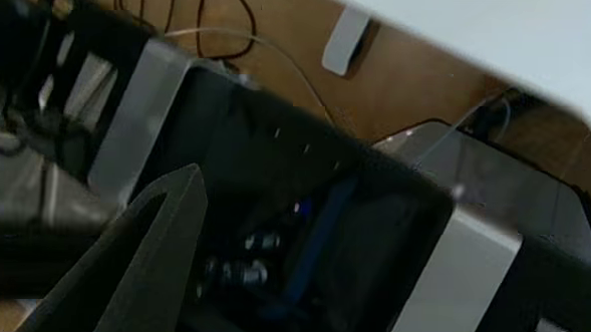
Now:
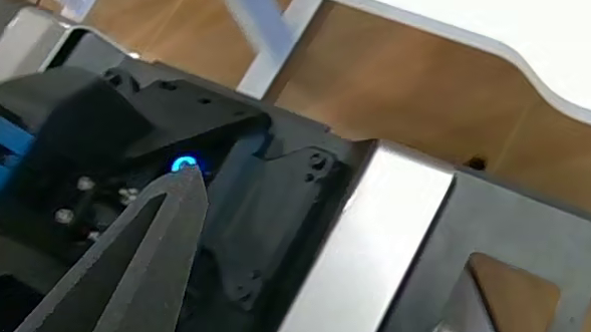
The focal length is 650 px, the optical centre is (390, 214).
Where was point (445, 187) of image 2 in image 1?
[514, 252]
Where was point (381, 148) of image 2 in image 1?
[457, 211]
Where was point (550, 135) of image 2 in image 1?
out of view
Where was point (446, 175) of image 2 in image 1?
[514, 241]
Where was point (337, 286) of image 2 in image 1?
out of view
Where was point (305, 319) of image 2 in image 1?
out of view
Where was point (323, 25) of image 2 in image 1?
out of view
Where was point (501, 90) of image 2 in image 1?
out of view
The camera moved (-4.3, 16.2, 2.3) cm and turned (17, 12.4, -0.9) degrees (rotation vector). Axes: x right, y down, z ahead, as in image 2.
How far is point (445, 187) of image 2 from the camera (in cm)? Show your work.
Match in image 1: (514, 252)
Lens distortion: small
Corrected for the turn = (514, 252) rotated by (-17, -12.4, 0.9) degrees = (372, 454)
Disparity in y = 454 - 187 = 267 px
Pixels from centre = 454 - 214 = 240 px
Depth = (focal length × move down - pixels from centre × move ahead) / disparity = (650 × 16.2 - 240 × 2.3) / 267 = (10530 - 552) / 267 = 9978 / 267 = 37.4 cm
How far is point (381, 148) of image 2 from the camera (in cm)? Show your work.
Match in image 1: (457, 211)
Lens distortion: small
Corrected for the turn = (457, 211) rotated by (-17, -12.4, 0.9) degrees = (313, 410)
Disparity in y = 410 - 148 = 262 px
Pixels from centre = 410 - 214 = 196 px
Depth = (focal length × move down - pixels from centre × move ahead) / disparity = (650 × 16.2 - 196 × 2.3) / 262 = (10530 - 450.8) / 262 = 10079.2 / 262 = 38.5 cm
